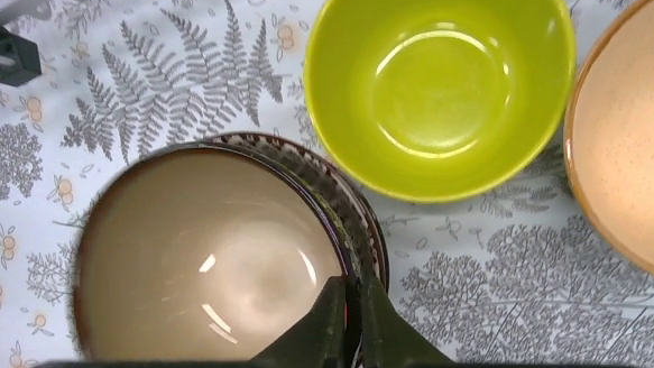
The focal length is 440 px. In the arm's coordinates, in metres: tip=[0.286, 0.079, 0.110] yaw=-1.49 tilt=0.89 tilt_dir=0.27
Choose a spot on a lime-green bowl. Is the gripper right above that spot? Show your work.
Lime-green bowl: pixel (440, 65)
Spot straight below the gripper: (397, 264)
Gap right in the picture ≈ 0.024 m
Gap up in the picture ≈ 0.102 m
Picture right, in the arm's axes = (cos(yaw), sin(yaw)) = (cos(-1.49), sin(-1.49)) = (0.081, -0.997)
Picture up, in the arm's axes = (-sin(yaw), cos(yaw)) = (0.997, 0.081)
Move = gap right × picture right + gap up × picture up = 0.024 × (0.081, -0.997) + 0.102 × (0.997, 0.081) = (0.104, -0.016) m
Target = tip + move = (0.286, 0.079) + (0.104, -0.016) = (0.390, 0.063) m
Distance to move = √(0.104² + (-0.016)²) = 0.105 m
Lined up (within 0.02 m)? 0.105 ≥ 0.02, so no
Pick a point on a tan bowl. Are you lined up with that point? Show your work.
Tan bowl: pixel (642, 118)
Spot straight below the gripper: (397, 264)
Gap right in the picture ≈ 0.117 m
Gap up in the picture ≈ 0.072 m
Picture right, in the arm's axes = (cos(yaw), sin(yaw)) = (cos(-1.49), sin(-1.49)) = (0.081, -0.997)
Picture up, in the arm's axes = (-sin(yaw), cos(yaw)) = (0.997, 0.081)
Move = gap right × picture right + gap up × picture up = 0.117 × (0.081, -0.997) + 0.072 × (0.997, 0.081) = (0.081, -0.111) m
Target = tip + move = (0.286, 0.079) + (0.081, -0.111) = (0.367, -0.032) m
Distance to move = √(0.081² + (-0.111)²) = 0.137 m
Lined up (within 0.02 m)? 0.137 ≥ 0.02, so no
